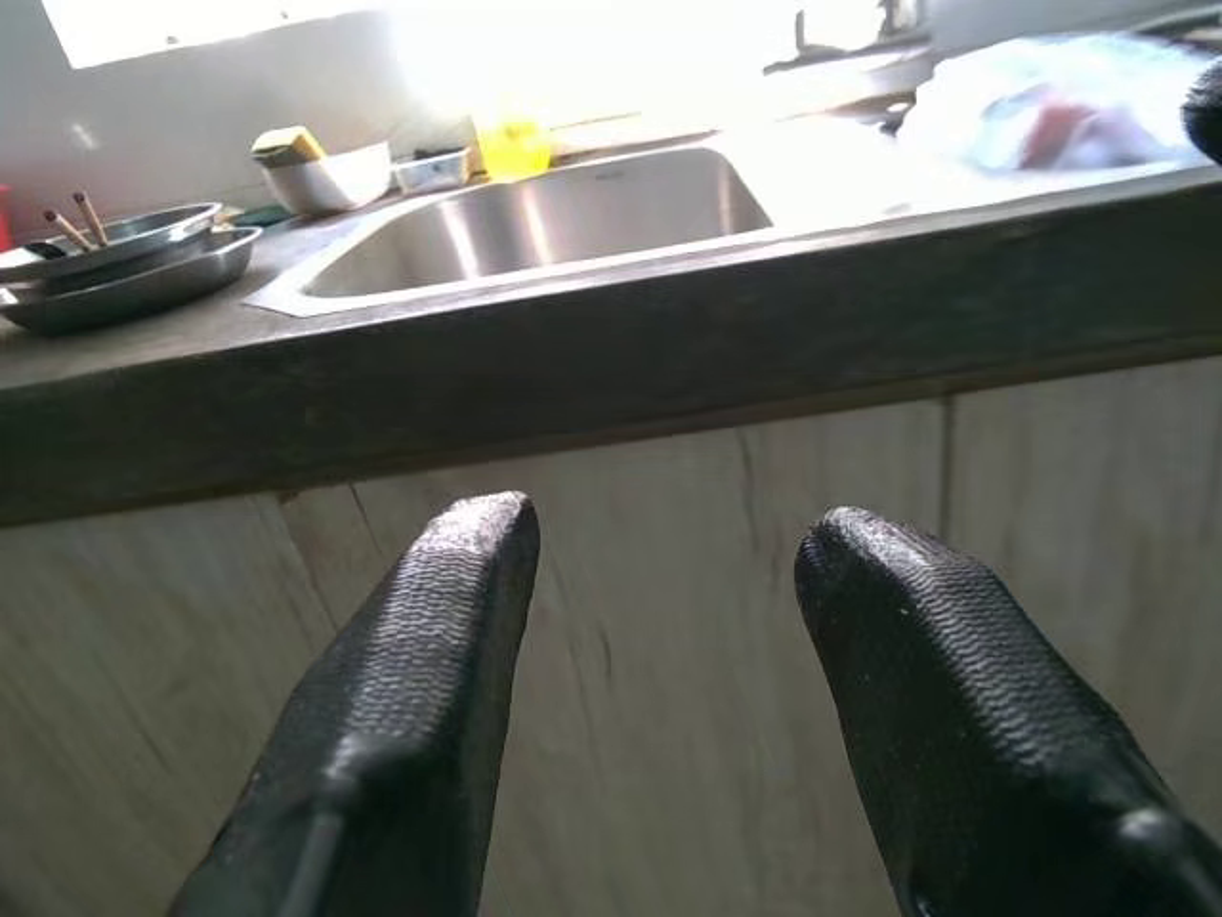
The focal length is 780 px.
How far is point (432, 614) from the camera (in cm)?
6.7
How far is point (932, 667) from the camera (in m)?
0.067
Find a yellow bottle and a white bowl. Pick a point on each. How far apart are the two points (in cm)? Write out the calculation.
Yellow bottle: at (510, 144), depth ≈ 80.8 cm
White bowl: at (327, 178), depth ≈ 78.2 cm
Offset in the image plane ≈ 18.6 cm
Depth offset = 80.8 - 78.2 = 2.6 cm
Distance = sqrt(offset in the image plane^2 + depth offset^2) = sqrt(18.6^2 + 2.6^2) = 18.8 cm
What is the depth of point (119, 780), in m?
0.595
